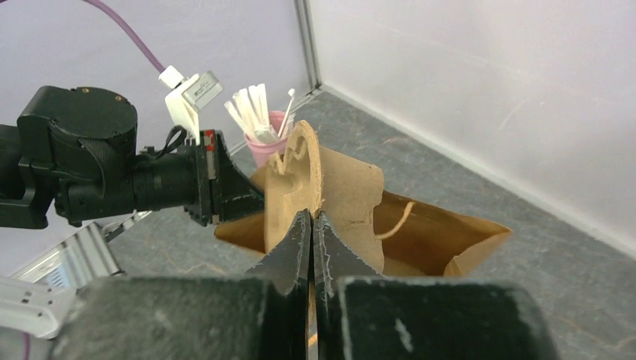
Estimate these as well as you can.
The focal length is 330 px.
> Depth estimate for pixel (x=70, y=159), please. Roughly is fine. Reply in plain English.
Along the camera's viewing axis, pixel (x=70, y=159) is 240 mm out.
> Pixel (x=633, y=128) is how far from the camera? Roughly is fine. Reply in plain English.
The depth at pixel (x=633, y=128) is 480 mm.
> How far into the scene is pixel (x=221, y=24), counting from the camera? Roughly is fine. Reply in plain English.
The distance between the lens and pixel (x=221, y=24) is 741 mm.
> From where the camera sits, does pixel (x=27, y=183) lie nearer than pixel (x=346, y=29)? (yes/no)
Yes
